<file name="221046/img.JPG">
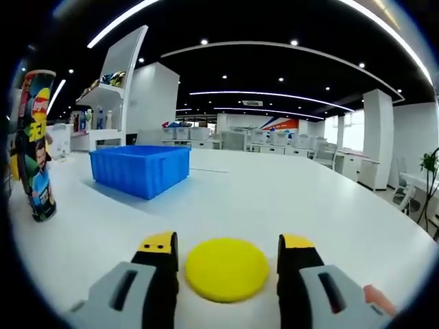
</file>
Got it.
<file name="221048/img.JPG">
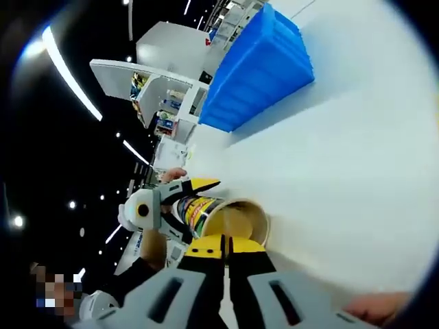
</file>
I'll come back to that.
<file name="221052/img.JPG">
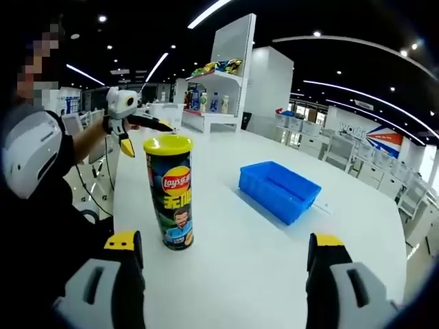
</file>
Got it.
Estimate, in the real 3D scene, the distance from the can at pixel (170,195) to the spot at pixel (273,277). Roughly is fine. roughly 24 cm
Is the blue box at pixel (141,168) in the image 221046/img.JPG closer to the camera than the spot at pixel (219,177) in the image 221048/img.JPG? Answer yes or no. yes
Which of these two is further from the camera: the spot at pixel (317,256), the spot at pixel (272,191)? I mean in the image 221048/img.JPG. the spot at pixel (272,191)
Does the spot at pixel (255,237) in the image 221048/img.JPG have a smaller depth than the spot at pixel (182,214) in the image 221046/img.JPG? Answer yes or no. yes
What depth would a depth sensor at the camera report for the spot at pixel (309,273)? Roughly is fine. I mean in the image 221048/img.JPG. roughly 7 cm
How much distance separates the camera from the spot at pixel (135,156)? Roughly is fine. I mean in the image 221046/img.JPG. roughly 20 cm
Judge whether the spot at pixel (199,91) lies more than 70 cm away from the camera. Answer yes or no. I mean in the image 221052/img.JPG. yes
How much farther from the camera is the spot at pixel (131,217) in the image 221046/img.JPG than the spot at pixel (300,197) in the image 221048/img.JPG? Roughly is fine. 5 cm
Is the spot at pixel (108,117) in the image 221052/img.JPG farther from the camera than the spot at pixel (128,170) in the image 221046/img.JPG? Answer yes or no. yes
